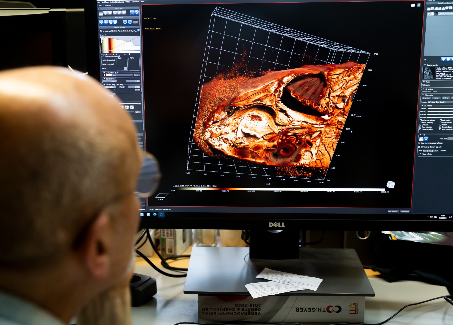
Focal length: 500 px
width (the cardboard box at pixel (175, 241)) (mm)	79
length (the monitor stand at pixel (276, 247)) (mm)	328
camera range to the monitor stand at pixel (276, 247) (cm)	98
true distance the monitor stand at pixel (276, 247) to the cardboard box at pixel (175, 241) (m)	0.25
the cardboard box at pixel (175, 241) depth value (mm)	1108
